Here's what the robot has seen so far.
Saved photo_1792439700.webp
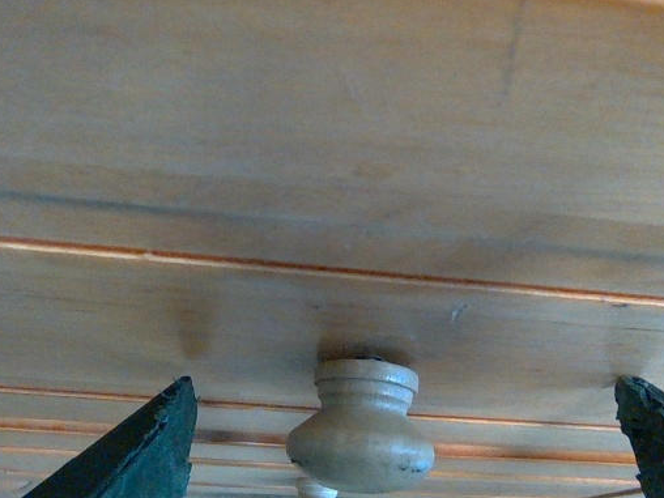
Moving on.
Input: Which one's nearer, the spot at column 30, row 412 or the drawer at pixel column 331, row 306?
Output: The drawer at pixel column 331, row 306.
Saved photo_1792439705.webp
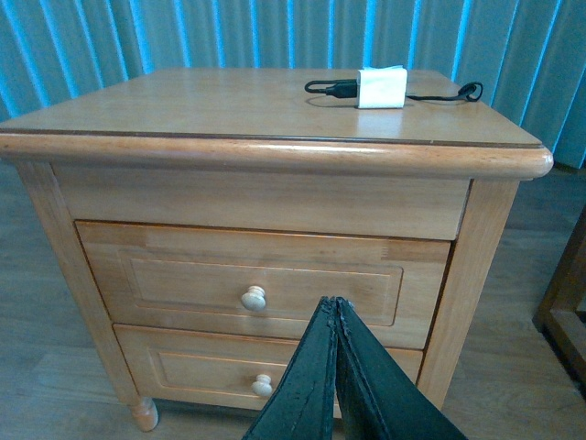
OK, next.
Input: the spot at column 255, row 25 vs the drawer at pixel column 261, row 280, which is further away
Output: The spot at column 255, row 25.
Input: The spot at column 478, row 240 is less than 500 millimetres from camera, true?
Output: Yes.
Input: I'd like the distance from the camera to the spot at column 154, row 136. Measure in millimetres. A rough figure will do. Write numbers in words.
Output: Three hundred five millimetres.
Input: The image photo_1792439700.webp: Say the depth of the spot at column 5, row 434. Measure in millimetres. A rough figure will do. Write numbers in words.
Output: One hundred sixty millimetres.
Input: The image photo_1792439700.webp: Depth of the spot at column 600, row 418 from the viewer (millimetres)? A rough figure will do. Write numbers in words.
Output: One hundred sixteen millimetres.
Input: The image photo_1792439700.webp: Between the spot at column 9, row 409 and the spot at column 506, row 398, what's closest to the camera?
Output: The spot at column 506, row 398.
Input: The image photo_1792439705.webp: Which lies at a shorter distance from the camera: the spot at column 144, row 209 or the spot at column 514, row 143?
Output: The spot at column 514, row 143.
